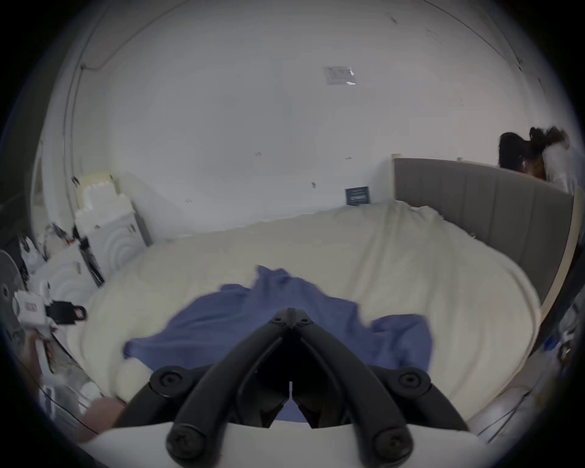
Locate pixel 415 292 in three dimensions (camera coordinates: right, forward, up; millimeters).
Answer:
(322, 363, -152)

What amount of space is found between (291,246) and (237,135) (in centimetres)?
88.1

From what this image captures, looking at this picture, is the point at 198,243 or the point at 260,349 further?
the point at 198,243

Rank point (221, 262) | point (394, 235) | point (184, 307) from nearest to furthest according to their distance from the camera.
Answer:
point (184, 307) → point (394, 235) → point (221, 262)

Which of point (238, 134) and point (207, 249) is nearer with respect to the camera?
point (207, 249)

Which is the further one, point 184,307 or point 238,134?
point 238,134

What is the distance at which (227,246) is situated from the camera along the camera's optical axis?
2.860ft

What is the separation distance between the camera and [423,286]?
0.37 m

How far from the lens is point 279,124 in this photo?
101.9cm

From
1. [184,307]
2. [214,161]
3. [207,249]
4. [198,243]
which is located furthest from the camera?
[214,161]

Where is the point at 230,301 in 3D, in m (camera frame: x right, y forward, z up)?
(-0.181, 0.457, -0.195)

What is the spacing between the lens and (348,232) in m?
0.77

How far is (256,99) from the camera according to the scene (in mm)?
942

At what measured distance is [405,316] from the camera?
30.7cm

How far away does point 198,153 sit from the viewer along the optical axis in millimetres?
1078

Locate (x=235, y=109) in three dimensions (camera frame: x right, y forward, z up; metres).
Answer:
(-0.404, 0.965, 0.877)

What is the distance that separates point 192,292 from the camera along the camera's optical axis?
536mm

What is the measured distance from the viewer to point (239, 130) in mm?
1027

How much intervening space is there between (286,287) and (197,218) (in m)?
1.13

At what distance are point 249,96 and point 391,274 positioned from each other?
4.332 ft

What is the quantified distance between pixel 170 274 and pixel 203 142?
0.95 metres

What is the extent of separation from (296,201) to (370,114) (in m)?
0.86

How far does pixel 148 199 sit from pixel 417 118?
2.41 metres
